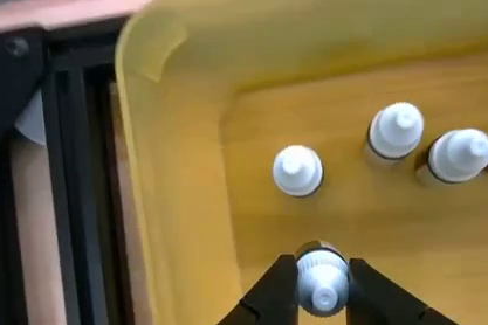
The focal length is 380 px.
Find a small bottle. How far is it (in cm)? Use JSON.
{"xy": [394, 131], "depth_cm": 12.2}
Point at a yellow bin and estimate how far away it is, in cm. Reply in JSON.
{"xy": [258, 75], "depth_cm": 15.9}
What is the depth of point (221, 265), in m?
0.163
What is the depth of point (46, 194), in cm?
18.0
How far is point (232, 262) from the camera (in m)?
0.172
